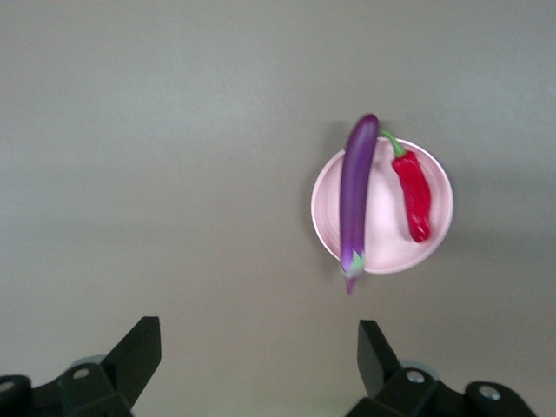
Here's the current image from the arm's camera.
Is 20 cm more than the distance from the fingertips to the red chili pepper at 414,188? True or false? false
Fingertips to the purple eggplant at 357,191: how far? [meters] approx. 0.315 m
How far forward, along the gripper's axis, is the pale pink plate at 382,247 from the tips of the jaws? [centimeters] approx. 35.2 cm
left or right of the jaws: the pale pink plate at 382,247 right
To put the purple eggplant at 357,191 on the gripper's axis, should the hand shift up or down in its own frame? up
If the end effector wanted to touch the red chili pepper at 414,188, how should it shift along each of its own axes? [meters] right 0.192 m, up 0.069 m and forward 0.300 m
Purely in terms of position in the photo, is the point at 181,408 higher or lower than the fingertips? lower
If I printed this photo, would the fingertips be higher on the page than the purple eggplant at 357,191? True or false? false
